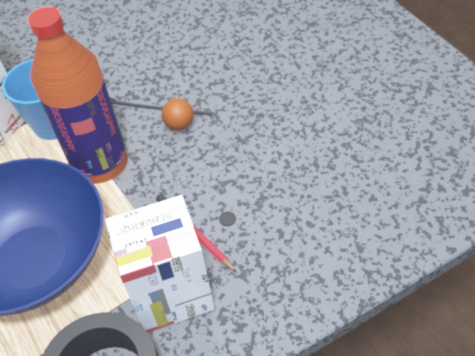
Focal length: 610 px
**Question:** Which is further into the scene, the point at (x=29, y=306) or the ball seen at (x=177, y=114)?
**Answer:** ball seen at (x=177, y=114)

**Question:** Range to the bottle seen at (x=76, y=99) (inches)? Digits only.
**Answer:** 24.3

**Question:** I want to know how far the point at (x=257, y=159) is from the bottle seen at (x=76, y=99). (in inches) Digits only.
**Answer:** 8.9

